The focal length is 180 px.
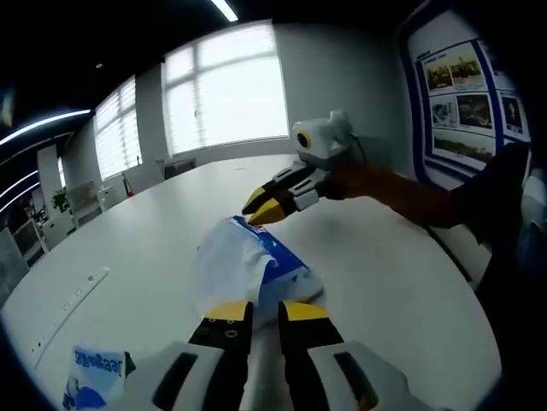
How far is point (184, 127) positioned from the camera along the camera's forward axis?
7.043 feet

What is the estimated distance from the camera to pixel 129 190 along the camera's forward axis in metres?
2.174

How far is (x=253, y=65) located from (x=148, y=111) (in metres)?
1.796

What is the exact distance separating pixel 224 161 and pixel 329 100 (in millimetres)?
1363

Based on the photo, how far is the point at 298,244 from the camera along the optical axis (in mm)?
269

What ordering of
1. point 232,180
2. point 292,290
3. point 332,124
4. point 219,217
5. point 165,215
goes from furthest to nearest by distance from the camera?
point 232,180, point 165,215, point 219,217, point 332,124, point 292,290

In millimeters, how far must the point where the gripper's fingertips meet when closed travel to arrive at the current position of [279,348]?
61

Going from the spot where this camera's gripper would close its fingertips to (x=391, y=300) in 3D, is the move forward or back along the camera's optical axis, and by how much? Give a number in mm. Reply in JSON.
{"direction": "forward", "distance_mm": 23}

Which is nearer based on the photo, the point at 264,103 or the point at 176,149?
the point at 264,103

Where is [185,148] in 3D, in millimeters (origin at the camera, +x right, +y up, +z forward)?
(-1258, 1009, 2288)

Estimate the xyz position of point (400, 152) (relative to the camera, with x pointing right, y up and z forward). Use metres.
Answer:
(1.561, 0.787, 1.677)

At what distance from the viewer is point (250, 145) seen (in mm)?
2088

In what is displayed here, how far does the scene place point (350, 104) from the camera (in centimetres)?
161.6

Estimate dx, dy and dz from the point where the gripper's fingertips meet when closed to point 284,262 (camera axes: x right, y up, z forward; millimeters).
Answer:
(14, 11, 33)

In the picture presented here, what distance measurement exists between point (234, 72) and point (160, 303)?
2531mm

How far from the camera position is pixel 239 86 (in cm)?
181.7

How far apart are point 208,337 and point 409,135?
96.21 inches

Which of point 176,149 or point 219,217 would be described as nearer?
point 219,217

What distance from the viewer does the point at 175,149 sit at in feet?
7.596

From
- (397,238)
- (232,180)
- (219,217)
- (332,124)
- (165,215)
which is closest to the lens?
(332,124)

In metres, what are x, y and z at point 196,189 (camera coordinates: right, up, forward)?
(-0.302, 0.113, 0.677)

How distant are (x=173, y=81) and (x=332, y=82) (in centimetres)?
223.2

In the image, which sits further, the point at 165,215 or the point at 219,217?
the point at 165,215

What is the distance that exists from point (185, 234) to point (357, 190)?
0.326m

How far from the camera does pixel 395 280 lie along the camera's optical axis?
170 mm

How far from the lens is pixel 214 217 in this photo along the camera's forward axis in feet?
1.304

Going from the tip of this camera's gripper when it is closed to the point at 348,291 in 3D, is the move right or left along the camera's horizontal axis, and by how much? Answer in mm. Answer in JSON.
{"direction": "right", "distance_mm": 86}
